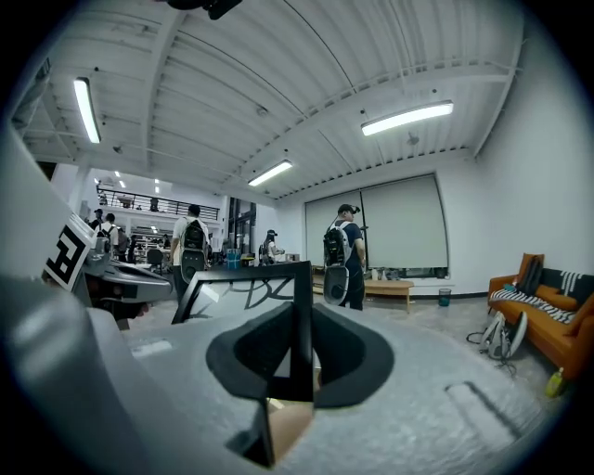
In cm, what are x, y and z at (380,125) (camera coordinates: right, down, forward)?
(103.0, -137.7, 141.7)

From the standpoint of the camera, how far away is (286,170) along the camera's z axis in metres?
3.309

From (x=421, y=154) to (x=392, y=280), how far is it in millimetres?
2962

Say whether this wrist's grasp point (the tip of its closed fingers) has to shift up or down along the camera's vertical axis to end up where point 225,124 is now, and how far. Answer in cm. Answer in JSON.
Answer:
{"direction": "up", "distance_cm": 176.8}

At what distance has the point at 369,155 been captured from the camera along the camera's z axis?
269.7cm

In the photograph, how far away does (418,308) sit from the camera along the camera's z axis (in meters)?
2.021

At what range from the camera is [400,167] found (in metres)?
2.785

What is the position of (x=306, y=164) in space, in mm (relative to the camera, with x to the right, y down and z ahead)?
(155, -1588, 3117)

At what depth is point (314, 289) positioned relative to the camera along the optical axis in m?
3.691

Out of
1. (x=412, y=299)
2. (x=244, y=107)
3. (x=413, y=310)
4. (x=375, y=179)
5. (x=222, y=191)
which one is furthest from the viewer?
(x=222, y=191)

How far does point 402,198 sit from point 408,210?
31.7cm

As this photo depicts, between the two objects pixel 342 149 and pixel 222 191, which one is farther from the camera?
pixel 222 191

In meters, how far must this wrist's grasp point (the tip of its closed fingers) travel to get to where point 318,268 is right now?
4.087

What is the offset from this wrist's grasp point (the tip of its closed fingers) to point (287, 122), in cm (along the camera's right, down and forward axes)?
(-19.5, -177.4, 178.1)

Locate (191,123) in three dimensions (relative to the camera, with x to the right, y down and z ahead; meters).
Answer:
(-1.721, -1.726, 1.572)

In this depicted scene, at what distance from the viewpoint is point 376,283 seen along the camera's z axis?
2.612 m

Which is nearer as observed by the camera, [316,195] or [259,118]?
[259,118]

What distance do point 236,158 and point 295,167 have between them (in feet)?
4.499

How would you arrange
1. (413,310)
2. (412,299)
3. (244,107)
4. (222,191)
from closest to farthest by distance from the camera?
(244,107)
(413,310)
(412,299)
(222,191)

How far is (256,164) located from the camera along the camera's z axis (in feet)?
9.436

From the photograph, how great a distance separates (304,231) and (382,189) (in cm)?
262.9

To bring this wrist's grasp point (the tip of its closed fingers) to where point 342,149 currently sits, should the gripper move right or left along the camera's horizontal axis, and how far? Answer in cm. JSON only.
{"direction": "right", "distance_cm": 87.8}

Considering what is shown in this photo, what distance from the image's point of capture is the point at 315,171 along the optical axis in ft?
11.174

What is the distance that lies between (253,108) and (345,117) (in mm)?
1366

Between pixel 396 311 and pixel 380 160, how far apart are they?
3.244 m

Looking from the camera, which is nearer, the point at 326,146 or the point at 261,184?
the point at 326,146

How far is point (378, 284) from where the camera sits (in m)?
2.525
